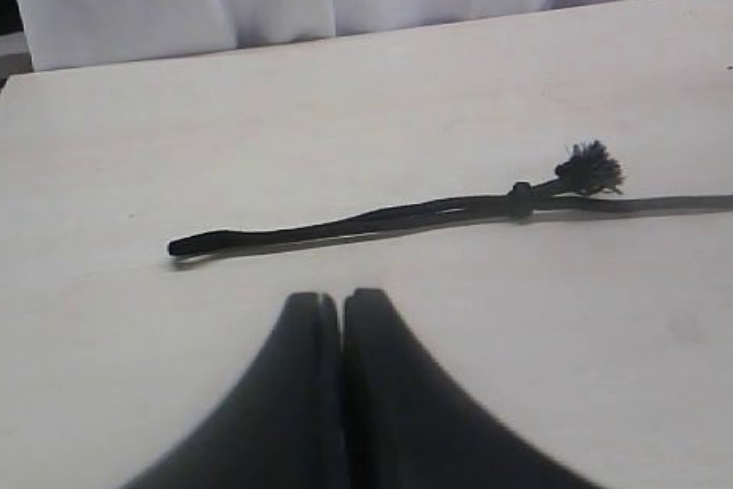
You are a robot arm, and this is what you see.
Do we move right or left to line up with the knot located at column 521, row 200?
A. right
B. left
A
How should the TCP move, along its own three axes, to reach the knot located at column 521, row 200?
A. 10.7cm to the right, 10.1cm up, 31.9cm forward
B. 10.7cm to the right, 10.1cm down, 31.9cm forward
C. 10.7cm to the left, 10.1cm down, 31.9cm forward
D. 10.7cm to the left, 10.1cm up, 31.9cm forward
B
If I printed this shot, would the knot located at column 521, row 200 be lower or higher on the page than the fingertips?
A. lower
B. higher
B
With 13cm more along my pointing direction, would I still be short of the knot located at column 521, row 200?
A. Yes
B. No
A
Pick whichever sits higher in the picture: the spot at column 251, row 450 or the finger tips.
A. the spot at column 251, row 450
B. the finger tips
B
